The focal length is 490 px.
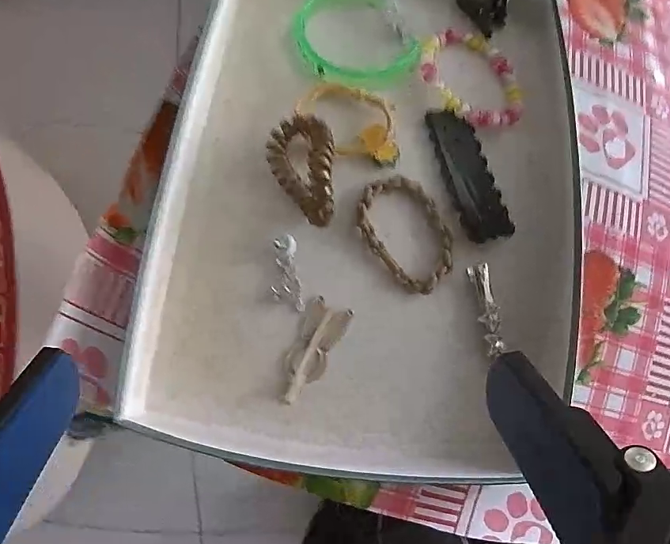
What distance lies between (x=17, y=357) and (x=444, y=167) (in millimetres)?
460

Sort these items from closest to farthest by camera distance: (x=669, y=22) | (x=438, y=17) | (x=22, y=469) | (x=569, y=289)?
(x=22, y=469), (x=569, y=289), (x=438, y=17), (x=669, y=22)

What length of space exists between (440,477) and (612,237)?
0.580 ft

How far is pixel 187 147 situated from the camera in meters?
0.236

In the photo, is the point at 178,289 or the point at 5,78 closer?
the point at 178,289

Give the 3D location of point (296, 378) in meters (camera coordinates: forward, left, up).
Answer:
(0.238, 0.018, -0.053)

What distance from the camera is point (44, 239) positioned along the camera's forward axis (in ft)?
1.689

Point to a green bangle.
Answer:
[353, 32]

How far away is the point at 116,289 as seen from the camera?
0.760 ft

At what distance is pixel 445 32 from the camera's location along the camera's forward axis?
0.275m

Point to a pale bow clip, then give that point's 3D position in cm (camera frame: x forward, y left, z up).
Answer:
(315,345), at (24.2, 0.9, -3.7)

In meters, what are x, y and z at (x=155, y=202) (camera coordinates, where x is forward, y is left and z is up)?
(0.240, 0.093, 0.035)

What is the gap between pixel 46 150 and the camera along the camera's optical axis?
0.812 metres

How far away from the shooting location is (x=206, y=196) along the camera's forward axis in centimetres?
25.3

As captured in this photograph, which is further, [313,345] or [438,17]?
[438,17]

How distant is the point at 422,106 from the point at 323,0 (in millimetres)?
94

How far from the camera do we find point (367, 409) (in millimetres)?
240

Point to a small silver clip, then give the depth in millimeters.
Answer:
(286, 272), 248 millimeters

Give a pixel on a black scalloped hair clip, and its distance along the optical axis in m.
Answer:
[468,173], 0.259 m

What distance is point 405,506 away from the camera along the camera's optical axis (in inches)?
9.20

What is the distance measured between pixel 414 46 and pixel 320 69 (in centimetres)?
6.0

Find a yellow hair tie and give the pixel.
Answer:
(353, 122)

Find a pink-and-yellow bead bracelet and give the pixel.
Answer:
(471,80)
